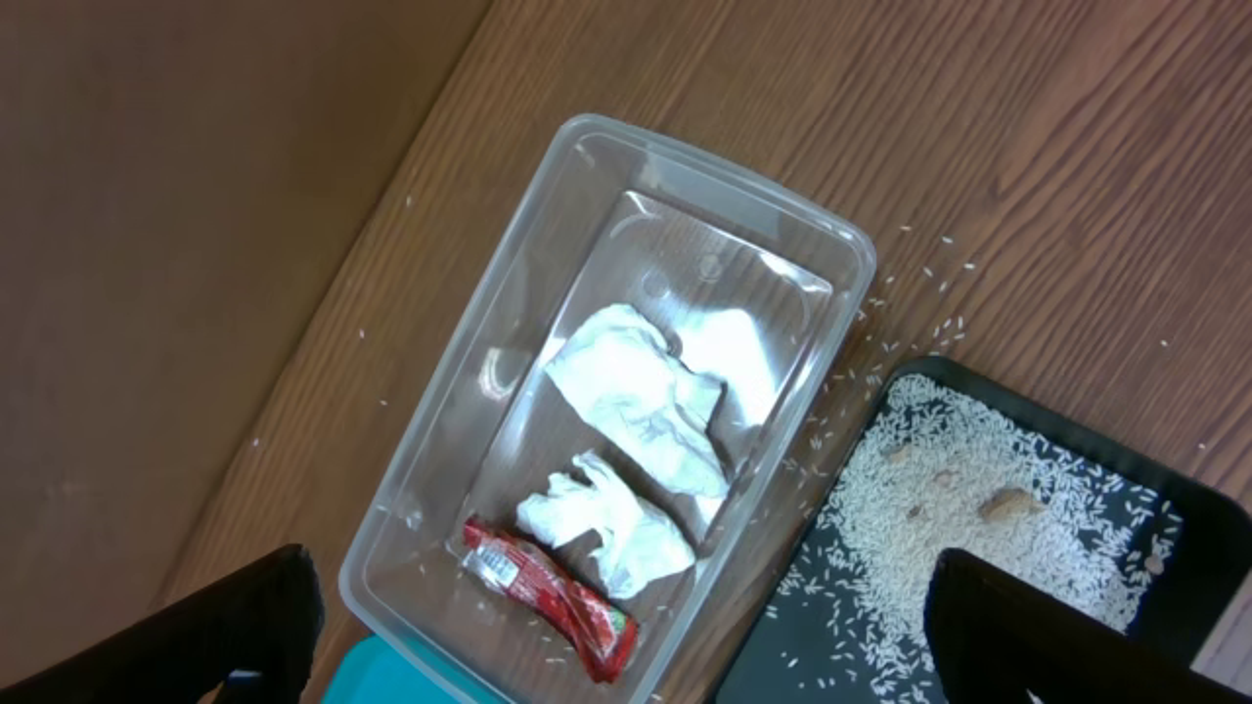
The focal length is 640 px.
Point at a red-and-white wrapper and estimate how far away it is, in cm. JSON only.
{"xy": [552, 595], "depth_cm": 41.4}
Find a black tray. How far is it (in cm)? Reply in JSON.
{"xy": [1174, 589], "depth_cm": 33.6}
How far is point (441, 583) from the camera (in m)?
0.460
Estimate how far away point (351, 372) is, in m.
0.493
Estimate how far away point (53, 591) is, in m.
0.435
